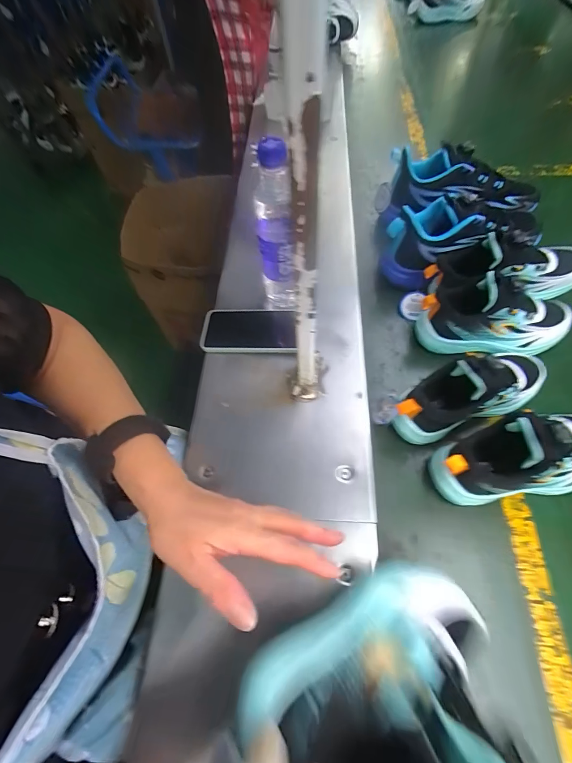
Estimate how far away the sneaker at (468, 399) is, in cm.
39.5
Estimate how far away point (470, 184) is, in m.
0.534
